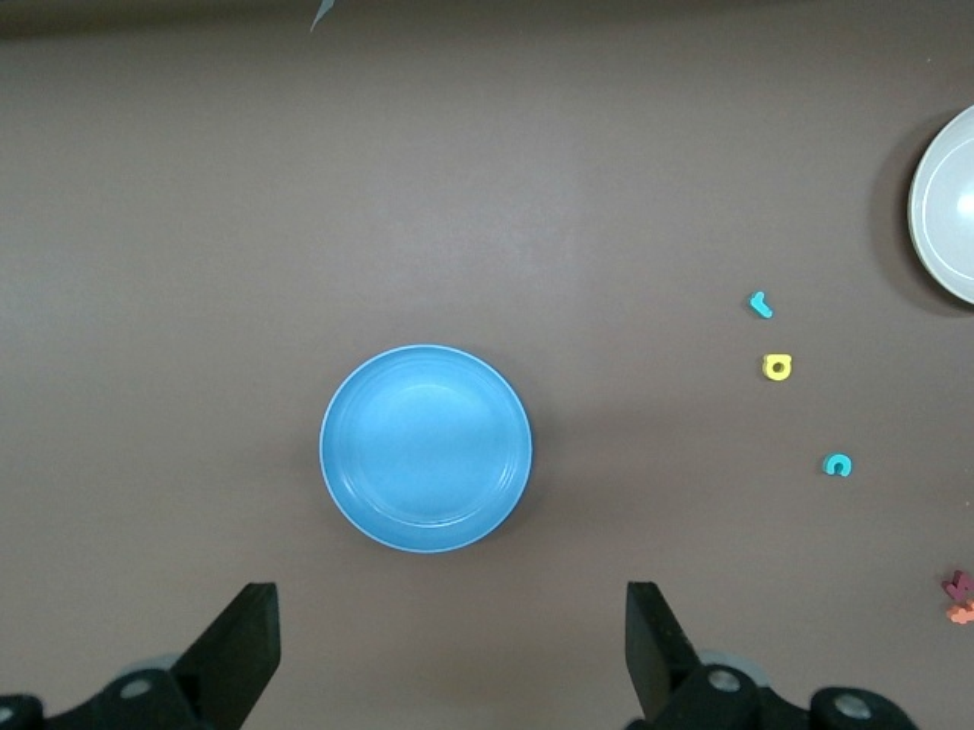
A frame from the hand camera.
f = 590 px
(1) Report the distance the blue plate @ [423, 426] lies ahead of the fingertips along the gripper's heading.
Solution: 405 mm ahead.
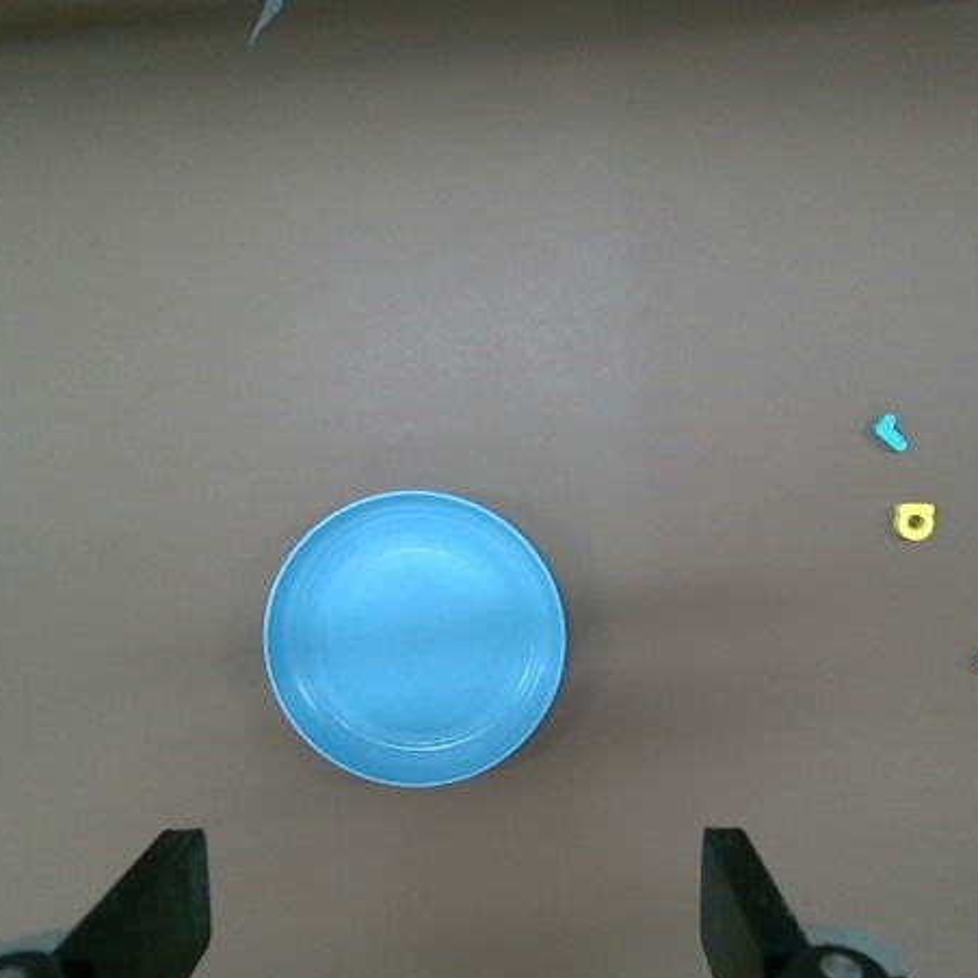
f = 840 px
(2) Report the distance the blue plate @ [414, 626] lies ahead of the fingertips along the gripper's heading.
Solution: 404 mm ahead.
